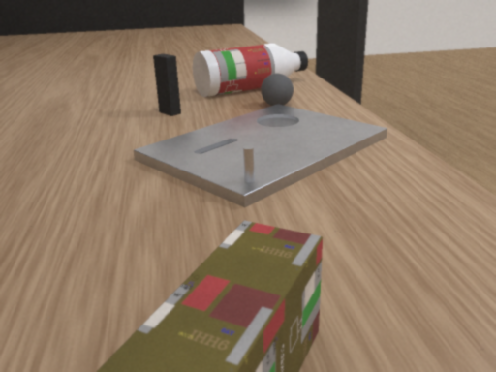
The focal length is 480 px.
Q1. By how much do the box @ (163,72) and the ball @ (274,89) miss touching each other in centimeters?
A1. 11 centimeters

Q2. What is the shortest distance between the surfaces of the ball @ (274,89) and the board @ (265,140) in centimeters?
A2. 1 centimeter

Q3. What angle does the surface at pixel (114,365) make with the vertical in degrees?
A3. 90°

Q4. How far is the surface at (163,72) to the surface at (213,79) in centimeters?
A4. 9 centimeters

